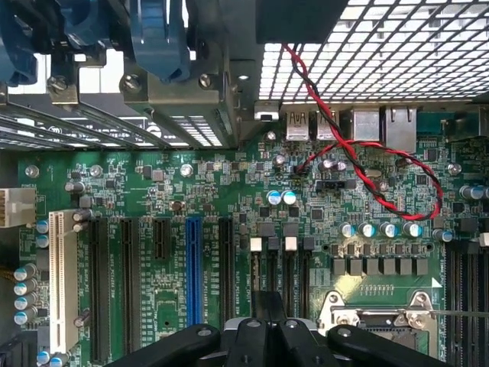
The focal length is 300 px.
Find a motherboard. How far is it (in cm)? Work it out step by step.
Position in the image: (150, 244)
Edge pixels: (21, 244), (474, 235)
Apparent span = √((474 - 21)² + (244 - 235)²) = 453 px
Real span ≈ 29.4 cm
Distance from the camera = focal length × real span / apparent span = 300 × 29.4 / 453 = 19.5 cm
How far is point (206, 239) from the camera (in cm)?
19.4
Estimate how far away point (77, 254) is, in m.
0.194
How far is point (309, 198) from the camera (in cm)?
19.3
